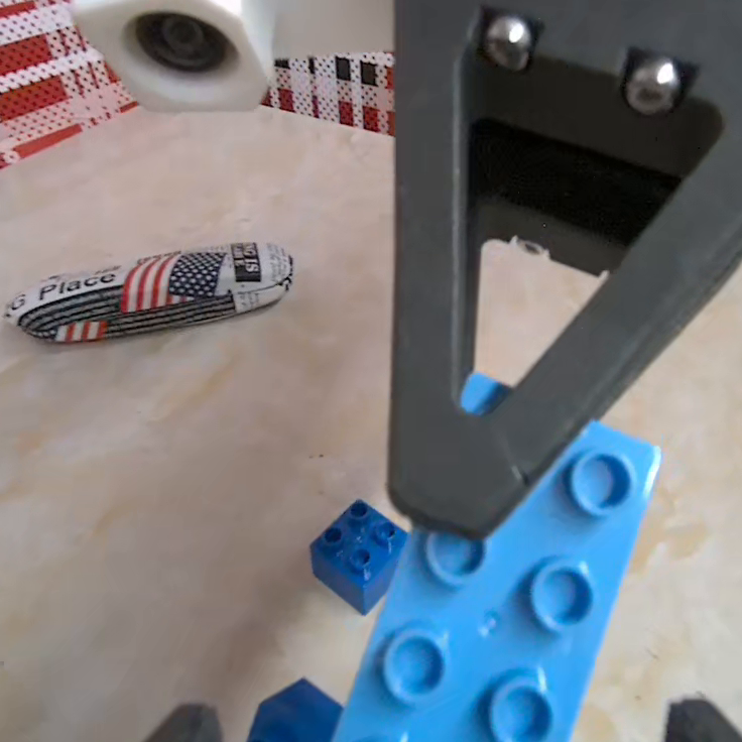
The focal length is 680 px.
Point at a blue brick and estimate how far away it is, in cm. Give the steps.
Pixel: (471, 684)
Edges: (386, 602), (590, 676)
Size in pixels = √((590 - 386)² + (676 - 602)²) = 217 px
Actual size ≈ 2.9 cm
Depth = focal length × actual size / size in pixels = 680 × 2.9 / 217 = 9.1 cm
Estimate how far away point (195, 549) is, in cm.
30.4
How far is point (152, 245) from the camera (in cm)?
49.0
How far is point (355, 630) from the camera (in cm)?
27.8
